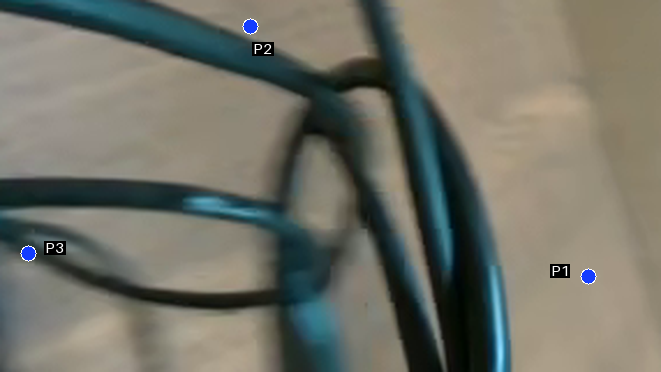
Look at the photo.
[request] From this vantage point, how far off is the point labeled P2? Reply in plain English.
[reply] It's about 371 mm away.
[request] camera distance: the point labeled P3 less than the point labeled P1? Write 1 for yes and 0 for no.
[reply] 1
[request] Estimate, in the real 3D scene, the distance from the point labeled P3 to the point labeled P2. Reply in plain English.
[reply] Around 158 mm, point to point.
